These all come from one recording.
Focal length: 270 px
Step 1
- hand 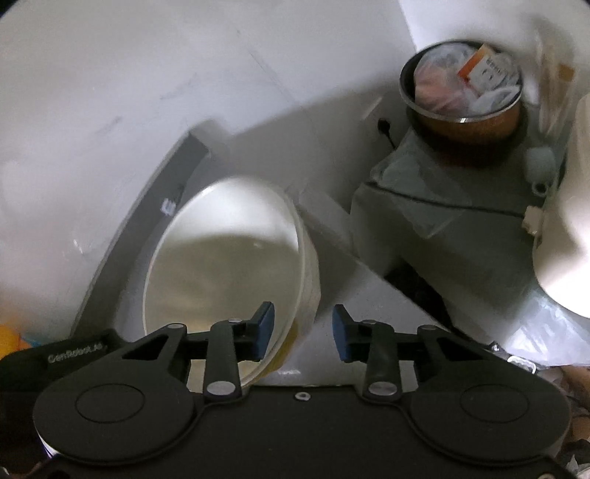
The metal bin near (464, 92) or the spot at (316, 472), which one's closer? That would be the spot at (316, 472).
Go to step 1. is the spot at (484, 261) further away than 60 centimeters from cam No.
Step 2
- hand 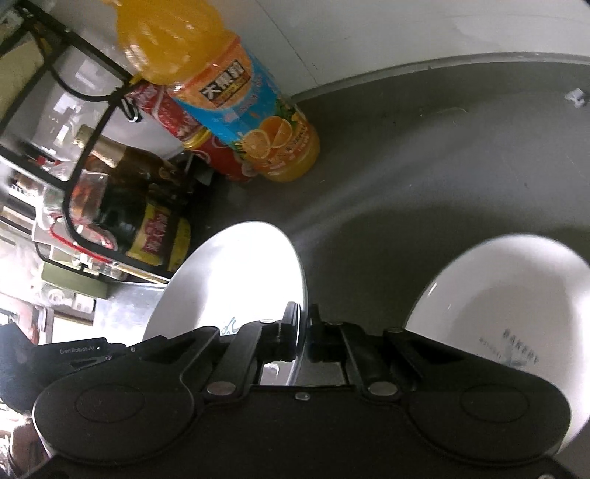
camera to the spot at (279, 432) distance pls Depth: 4.3 centimeters.
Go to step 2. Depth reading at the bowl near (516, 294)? Roughly 15.6 centimeters.
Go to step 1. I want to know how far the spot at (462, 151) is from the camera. It's roughly 37.6 centimeters from the lens.
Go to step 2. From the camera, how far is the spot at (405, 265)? The spot at (405, 265) sits about 21.2 centimeters away.
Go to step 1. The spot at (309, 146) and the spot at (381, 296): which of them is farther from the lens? The spot at (309, 146), by depth.
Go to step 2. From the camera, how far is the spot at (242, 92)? Roughly 20.0 centimeters from the viewpoint.
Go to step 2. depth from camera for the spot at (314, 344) I'd say 9.2 centimeters.
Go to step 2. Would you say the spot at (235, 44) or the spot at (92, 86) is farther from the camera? Probably the spot at (92, 86).
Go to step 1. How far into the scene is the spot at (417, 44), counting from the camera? It's 50.0 centimeters away.
